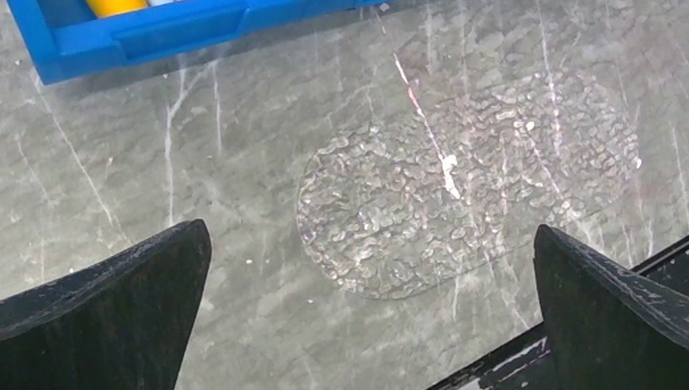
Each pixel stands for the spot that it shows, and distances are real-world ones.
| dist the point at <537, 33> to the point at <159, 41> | 296 millimeters |
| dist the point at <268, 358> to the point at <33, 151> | 176 millimeters |
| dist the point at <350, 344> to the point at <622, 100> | 309 millimeters |
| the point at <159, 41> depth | 326 millimeters |
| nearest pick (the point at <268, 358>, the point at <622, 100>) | the point at <268, 358> |
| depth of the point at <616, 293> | 93 millimeters |
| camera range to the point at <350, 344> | 359 millimeters |
